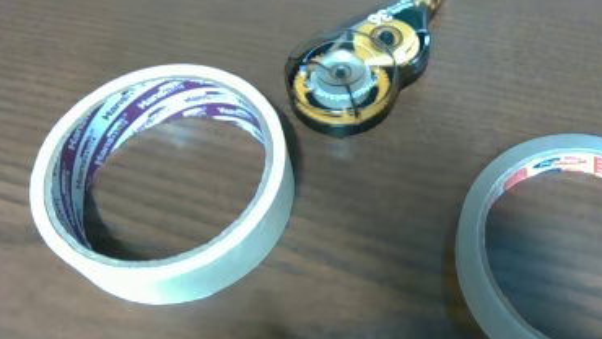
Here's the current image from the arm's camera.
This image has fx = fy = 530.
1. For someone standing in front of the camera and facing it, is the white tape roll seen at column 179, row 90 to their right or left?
right
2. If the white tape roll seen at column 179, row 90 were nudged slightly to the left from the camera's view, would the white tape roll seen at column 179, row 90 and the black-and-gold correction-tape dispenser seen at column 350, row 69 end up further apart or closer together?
further apart
